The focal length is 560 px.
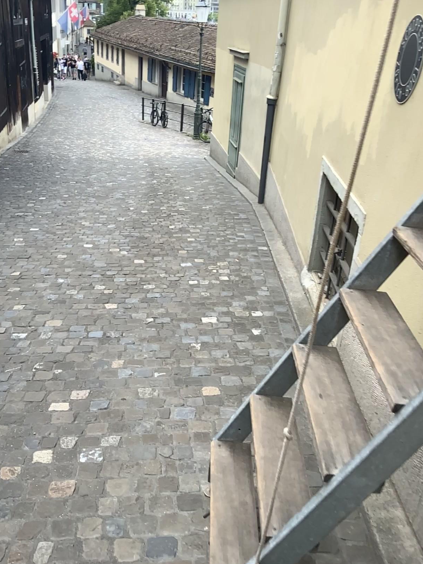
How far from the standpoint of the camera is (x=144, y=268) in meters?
4.60

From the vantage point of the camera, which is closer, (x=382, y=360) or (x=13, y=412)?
(x=382, y=360)

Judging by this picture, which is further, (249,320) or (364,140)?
(249,320)

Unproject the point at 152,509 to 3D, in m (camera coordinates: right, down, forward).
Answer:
(-0.21, 0.80, 1.97)

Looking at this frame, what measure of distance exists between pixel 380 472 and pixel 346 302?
0.49m

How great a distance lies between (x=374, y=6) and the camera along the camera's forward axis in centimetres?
306

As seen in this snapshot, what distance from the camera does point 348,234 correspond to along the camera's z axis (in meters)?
3.62

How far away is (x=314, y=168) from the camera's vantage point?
14.7ft

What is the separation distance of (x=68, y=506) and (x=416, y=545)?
116 cm

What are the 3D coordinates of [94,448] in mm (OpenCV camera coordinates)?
(-478, 683, 2277)

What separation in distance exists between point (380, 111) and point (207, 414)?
164cm

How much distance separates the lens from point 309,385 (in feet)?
4.98

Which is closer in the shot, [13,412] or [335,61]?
[13,412]

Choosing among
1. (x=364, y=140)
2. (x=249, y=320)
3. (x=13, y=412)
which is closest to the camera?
(x=13, y=412)

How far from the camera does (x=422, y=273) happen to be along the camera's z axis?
1977 mm

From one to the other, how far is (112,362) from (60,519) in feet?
3.94

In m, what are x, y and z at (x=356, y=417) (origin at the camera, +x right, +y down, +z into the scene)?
(0.37, 0.35, 1.43)

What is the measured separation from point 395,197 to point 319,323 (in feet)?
2.76

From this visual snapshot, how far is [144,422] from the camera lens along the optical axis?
8.14ft

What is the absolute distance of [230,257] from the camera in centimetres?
490

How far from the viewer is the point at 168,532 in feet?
6.11

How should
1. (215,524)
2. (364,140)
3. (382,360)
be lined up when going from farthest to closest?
1. (364,140)
2. (215,524)
3. (382,360)

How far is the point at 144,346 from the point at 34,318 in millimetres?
859
